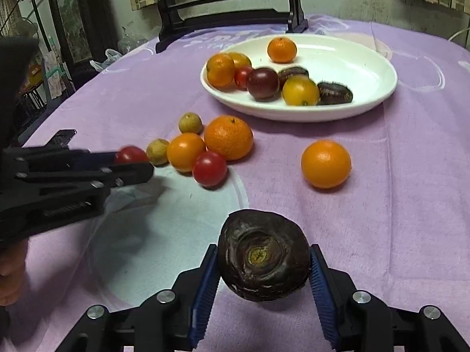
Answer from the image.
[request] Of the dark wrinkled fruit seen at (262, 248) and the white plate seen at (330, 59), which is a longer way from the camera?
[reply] white plate
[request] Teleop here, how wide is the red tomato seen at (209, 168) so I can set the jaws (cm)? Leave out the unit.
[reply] 2.8
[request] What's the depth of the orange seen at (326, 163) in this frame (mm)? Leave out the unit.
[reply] 175
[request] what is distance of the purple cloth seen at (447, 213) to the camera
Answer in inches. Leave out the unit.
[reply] 6.2
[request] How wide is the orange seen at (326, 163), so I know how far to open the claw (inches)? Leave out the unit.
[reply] 1.5
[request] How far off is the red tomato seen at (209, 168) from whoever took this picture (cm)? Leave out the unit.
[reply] 19.3
